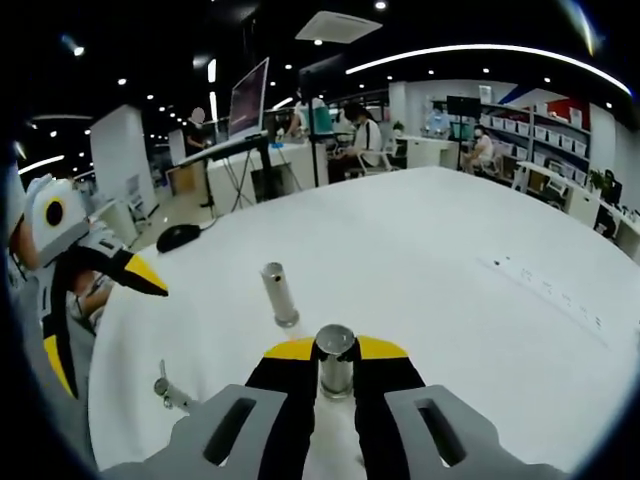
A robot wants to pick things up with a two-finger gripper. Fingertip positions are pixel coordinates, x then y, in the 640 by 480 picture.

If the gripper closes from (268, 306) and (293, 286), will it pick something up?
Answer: Yes

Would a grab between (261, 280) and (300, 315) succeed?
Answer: Yes

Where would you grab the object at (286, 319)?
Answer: [[257, 301], [300, 289]]

